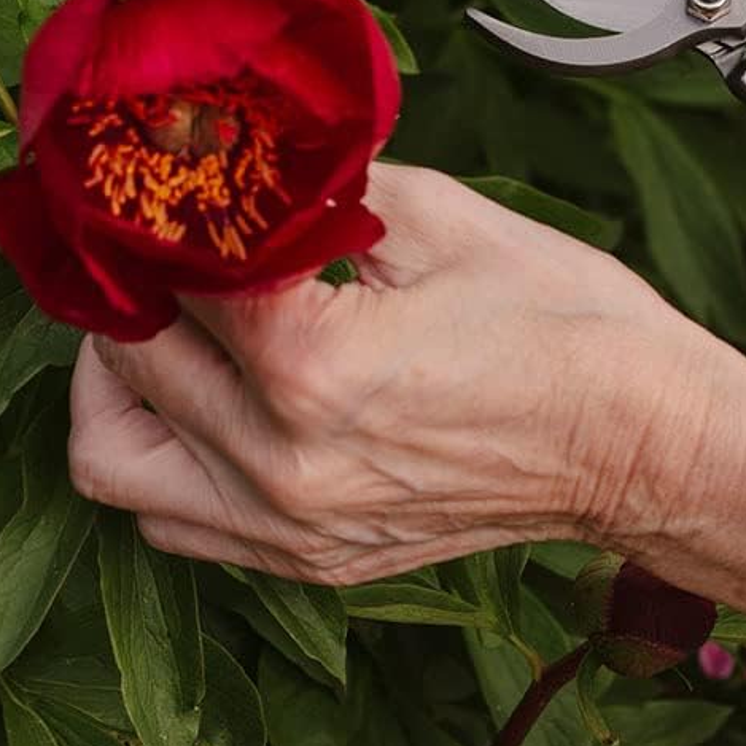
Operator: Determine the length of the curved steel blade at (598, 48).
Robot: In the real world, the longest dimension of the curved steel blade at (598, 48) is about 6.4 centimetres.
Operator: Estimate depth: the curved steel blade at (598, 48).
Robot: Relative to the camera, the curved steel blade at (598, 48) sits at a depth of 80.8 centimetres.
